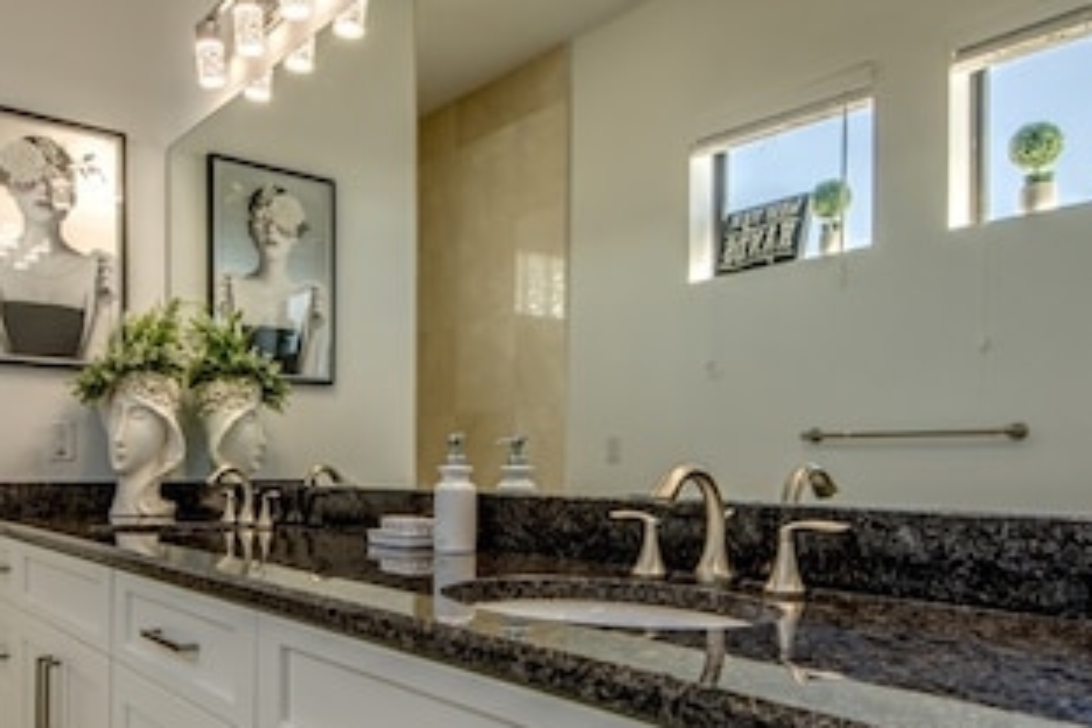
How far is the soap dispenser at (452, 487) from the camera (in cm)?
147.2
